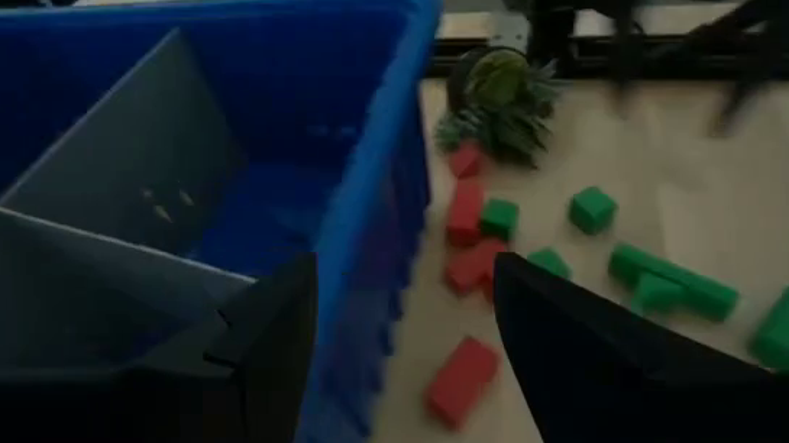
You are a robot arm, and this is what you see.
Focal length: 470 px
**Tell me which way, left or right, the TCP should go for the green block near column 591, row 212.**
Right, judging by the image.

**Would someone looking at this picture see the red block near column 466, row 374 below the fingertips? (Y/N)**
Y.

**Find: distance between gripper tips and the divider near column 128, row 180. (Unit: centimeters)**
About 36.2 centimeters.

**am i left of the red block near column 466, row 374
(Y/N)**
Y

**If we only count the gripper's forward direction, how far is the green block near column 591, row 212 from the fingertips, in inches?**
Looks like 11.9 inches.

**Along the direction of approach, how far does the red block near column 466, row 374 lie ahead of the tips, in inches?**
Around 7.4 inches to go.

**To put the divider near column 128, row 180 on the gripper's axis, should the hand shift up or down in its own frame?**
For pointing at the divider near column 128, row 180, the required vertical shift in the tool frame is down.

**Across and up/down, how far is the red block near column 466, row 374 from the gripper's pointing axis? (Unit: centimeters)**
Aligning the claw with the red block near column 466, row 374 in the gripper's frame takes 6.3 centimeters right and 19.3 centimeters down.

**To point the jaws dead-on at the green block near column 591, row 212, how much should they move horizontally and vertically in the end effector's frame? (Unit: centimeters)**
It's 19.4 centimeters right and 10.8 centimeters down in the gripper's frame.

